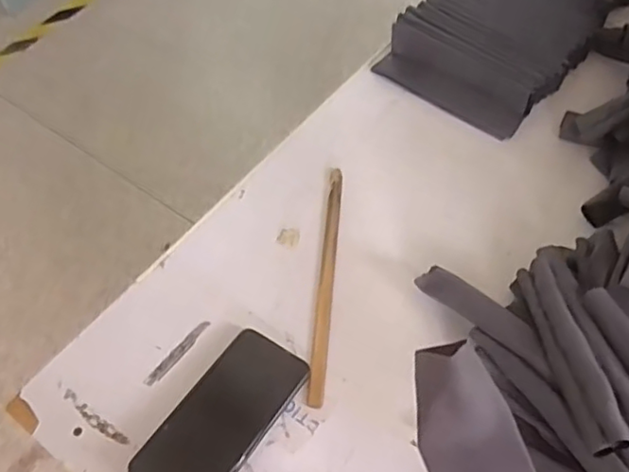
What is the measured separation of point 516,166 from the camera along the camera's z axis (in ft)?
2.288

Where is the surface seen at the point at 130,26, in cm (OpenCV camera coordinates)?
(-60.1, -67.8, 211.4)

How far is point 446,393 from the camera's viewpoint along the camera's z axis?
27.0 cm

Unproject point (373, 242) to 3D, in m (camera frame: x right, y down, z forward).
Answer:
(0.061, 0.009, 0.640)

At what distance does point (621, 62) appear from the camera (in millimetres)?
763

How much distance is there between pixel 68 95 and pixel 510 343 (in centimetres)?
178.1

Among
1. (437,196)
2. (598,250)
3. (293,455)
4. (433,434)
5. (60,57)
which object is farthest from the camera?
(60,57)

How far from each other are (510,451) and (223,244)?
0.430 meters

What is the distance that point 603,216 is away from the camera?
632mm

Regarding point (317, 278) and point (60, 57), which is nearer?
point (317, 278)

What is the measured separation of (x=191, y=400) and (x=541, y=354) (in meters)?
0.307

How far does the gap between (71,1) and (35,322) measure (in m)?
1.237

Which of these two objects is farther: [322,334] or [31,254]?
[31,254]

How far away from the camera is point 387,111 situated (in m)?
0.751

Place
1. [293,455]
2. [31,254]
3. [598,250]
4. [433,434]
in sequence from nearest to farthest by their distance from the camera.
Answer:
[433,434] → [293,455] → [598,250] → [31,254]

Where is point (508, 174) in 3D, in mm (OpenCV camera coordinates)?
(216, -66, 691)

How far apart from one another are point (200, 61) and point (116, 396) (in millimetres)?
1655

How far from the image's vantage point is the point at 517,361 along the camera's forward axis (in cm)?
52.1

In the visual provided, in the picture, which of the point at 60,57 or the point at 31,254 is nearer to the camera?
the point at 31,254

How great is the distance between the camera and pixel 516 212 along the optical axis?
0.659m

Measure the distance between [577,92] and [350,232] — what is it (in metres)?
0.344

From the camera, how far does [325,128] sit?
2.407 feet

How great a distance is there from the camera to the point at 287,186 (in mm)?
687
